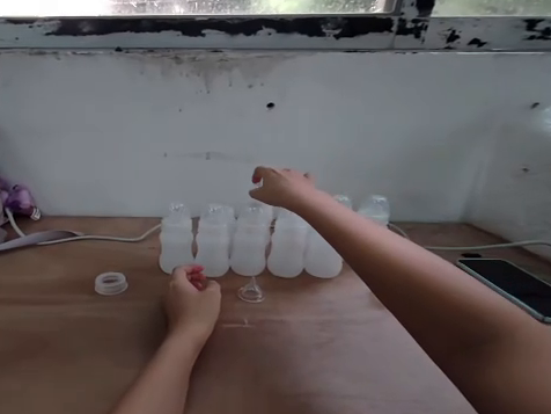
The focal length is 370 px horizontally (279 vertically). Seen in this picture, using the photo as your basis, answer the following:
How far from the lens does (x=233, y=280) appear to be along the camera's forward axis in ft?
1.750

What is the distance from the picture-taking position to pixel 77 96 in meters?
0.578

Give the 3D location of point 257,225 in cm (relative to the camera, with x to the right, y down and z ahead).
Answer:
(-2.7, 3.5, 52.1)

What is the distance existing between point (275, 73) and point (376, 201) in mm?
326

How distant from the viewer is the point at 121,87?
1.923ft

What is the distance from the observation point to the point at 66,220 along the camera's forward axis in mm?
652

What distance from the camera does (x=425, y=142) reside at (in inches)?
30.24

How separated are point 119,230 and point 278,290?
31.3cm

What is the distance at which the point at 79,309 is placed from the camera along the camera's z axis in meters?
0.417

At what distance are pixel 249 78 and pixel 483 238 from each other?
1.930ft

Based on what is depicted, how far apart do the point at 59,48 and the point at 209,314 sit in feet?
2.003

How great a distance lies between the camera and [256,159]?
0.711m

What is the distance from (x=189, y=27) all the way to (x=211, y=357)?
658 millimetres

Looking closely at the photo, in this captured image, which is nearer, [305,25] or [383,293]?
[383,293]

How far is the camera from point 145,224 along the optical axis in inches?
26.54

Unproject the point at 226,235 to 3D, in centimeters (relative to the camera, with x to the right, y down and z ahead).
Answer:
(-6.9, 5.3, 50.8)

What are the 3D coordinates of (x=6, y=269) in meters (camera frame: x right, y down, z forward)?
(-0.392, 0.127, 0.470)

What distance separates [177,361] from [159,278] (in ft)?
0.704

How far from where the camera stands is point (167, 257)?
0.514 meters
